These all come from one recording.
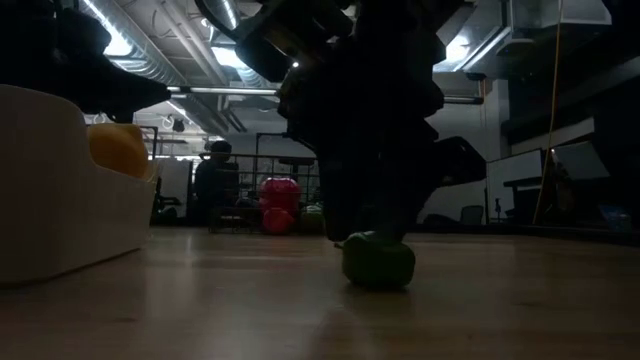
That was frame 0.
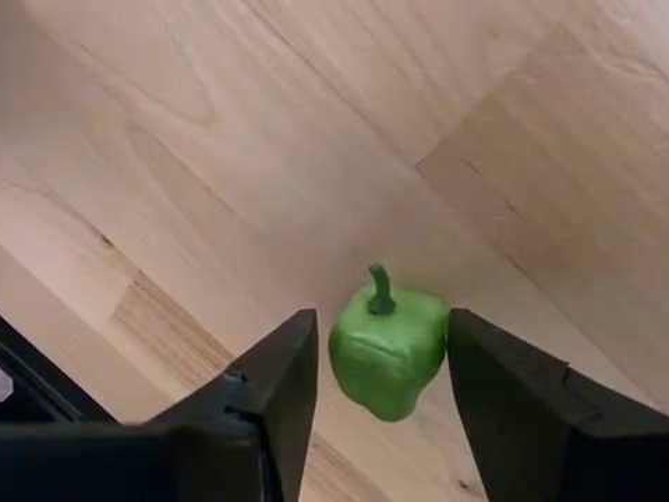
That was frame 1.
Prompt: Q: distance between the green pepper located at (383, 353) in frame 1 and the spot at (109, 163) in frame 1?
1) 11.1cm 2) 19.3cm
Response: 1

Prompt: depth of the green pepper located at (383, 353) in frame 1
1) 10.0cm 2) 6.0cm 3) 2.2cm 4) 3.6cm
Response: 1

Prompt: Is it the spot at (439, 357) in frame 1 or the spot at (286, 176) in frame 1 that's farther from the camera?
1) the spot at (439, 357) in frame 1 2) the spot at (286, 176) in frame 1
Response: 2

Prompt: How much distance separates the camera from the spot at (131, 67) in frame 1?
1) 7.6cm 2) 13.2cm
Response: 2

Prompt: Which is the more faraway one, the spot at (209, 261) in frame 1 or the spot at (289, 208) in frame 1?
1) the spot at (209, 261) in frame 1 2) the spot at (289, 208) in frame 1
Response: 1

